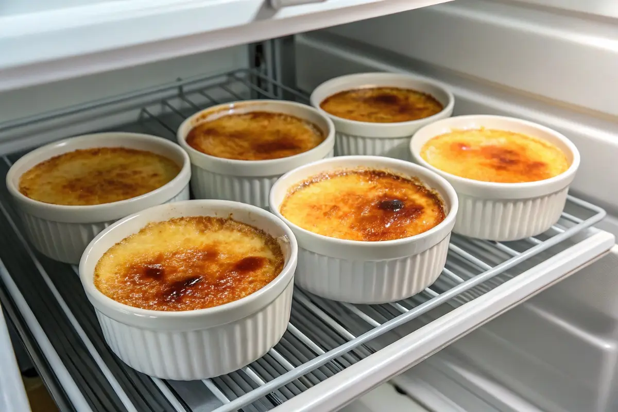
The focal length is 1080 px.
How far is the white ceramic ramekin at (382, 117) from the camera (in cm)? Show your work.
Edge pixels: (309, 102), (452, 112)
Actual size ≈ 8.6 cm
Apparent size = √((452 − 309)² + (112 − 102)²) = 143 px
Distance = focal length × actual size ÷ apparent size = 1080 × 8.6 ÷ 143 = 65.0 cm
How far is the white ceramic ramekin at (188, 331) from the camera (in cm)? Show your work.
Edge pixels: (79, 270), (296, 270)
Actual size ≈ 10.1 cm
Apparent size = 296 − 79 = 217 px
Distance = focal length × actual size ÷ apparent size = 1080 × 10.1 ÷ 217 = 50.3 cm
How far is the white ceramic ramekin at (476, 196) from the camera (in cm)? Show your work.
Edge pixels: (410, 155), (579, 155)
Actual size ≈ 9.1 cm
Apparent size = 579 − 410 = 169 px
Distance = focal length × actual size ÷ apparent size = 1080 × 9.1 ÷ 169 = 58.2 cm
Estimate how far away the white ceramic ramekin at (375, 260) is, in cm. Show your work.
Edge pixels: (269, 208), (458, 208)
Actual size ≈ 9.5 cm
Apparent size = 458 − 269 = 189 px
Distance = focal length × actual size ÷ apparent size = 1080 × 9.5 ÷ 189 = 54.3 cm
